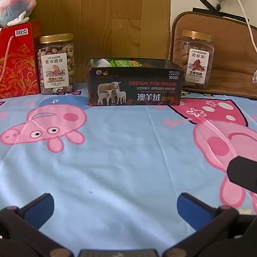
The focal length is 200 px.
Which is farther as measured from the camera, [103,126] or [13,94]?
[13,94]

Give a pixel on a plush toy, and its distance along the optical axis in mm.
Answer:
(0,5), 341 mm

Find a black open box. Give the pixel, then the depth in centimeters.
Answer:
(133, 86), 39.8 centimeters

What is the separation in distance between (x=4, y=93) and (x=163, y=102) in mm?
420

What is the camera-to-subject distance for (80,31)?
0.531 meters

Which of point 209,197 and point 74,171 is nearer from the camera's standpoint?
point 209,197

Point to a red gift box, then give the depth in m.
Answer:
(4, 63), 0.411 m

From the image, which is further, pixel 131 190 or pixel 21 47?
pixel 21 47

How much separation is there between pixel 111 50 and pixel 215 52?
1.130ft

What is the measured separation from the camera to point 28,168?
0.796 ft

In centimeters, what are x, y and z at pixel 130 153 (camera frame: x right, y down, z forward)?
(0.3, 3.5, 28.3)

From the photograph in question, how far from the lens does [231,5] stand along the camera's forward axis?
0.508 meters

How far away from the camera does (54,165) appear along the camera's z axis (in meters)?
0.253

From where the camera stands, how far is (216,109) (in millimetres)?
431

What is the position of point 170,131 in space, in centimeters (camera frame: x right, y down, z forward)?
(7.3, 0.4, 33.7)

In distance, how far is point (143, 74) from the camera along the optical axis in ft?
1.271

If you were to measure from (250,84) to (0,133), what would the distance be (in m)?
0.793

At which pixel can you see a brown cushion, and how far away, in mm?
(232,55), 595 mm

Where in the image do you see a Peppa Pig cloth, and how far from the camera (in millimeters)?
(113, 153), 281 millimeters

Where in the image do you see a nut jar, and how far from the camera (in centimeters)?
[56, 64], 43.8 centimeters

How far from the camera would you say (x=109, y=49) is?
1.886 feet

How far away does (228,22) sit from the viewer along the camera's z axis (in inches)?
20.83

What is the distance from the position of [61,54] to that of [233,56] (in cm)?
56.5
